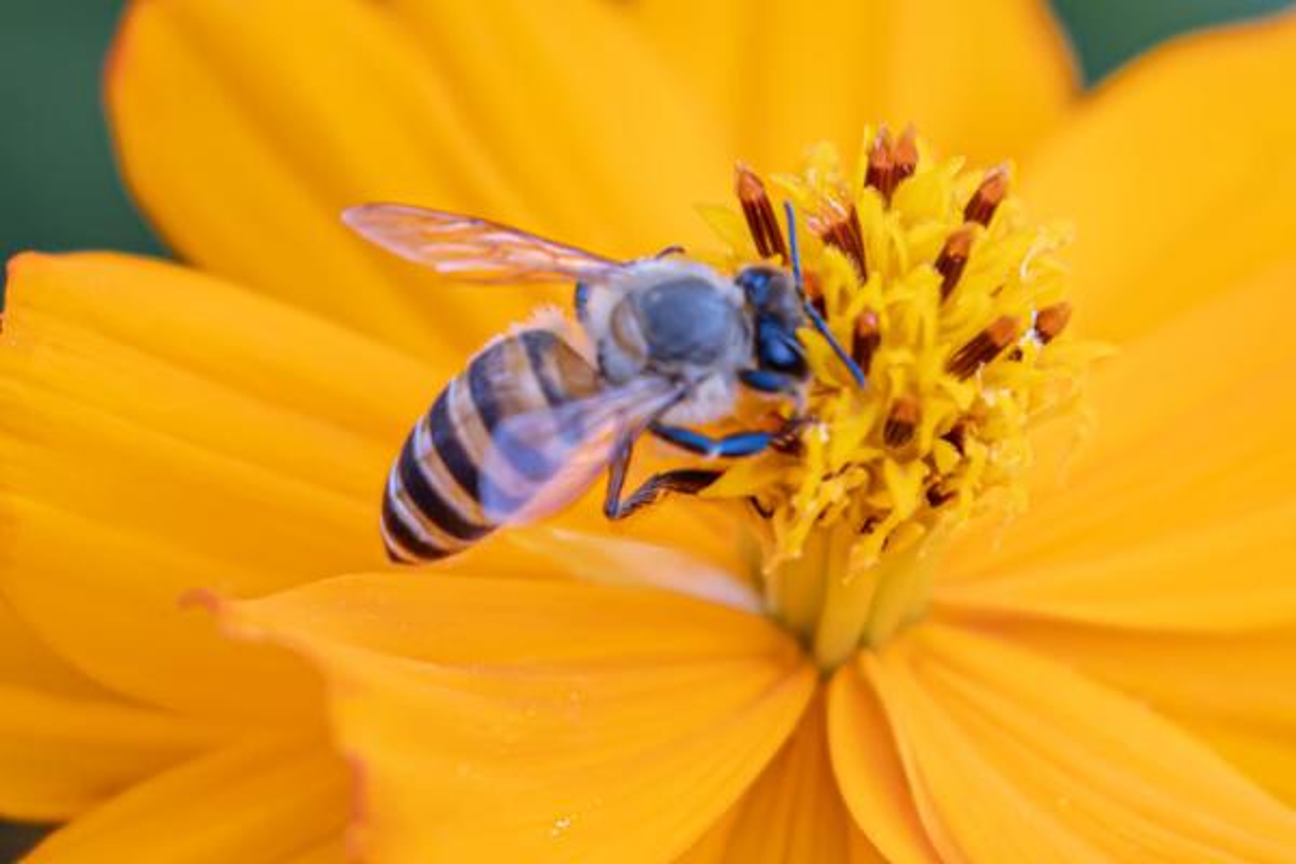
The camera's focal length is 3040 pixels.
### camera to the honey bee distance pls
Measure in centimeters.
7.3

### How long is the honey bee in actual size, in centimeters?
1.1

